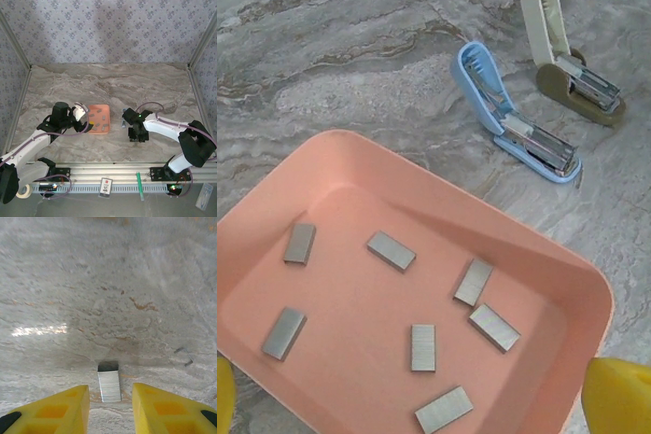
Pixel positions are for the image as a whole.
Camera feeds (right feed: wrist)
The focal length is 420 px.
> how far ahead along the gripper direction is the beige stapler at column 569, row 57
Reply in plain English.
In the pointing direction, the distance still to close between the jaws and the beige stapler at column 569, row 57 is 0.253 m.
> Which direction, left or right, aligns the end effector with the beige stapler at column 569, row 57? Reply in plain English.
Compared with the jaws, the beige stapler at column 569, row 57 is off to the right.
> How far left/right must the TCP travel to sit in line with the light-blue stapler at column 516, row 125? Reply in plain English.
The side offset from the fingertips to the light-blue stapler at column 516, row 125 works out to 0.072 m right.
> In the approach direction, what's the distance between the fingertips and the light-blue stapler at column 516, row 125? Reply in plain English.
The gripper's remaining advance to be level with the light-blue stapler at column 516, row 125 is 0.214 m.
